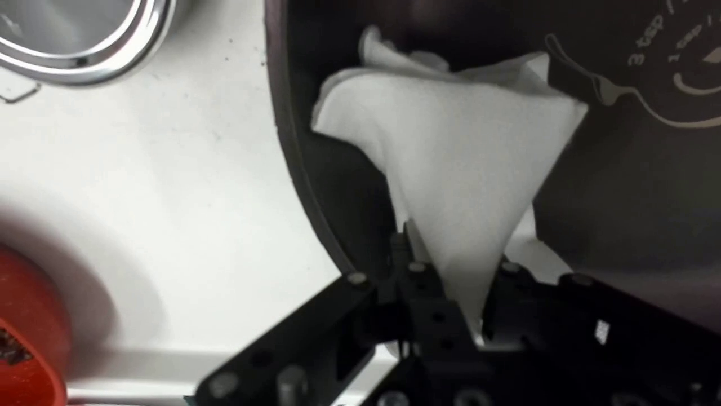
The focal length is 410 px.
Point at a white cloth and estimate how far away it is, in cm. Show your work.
Position in the image: (462, 152)
Opposite edges: (317, 102), (530, 205)
Size in pixels = sqrt((530 - 317)^2 + (205 - 102)^2) = 237 px
True size ≈ 8.5 cm
Distance = focal length * true size / size in pixels = 410 * 8.5 / 237 = 14.7 cm
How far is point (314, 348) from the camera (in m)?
0.093
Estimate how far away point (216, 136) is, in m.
0.205
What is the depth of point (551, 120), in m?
0.137
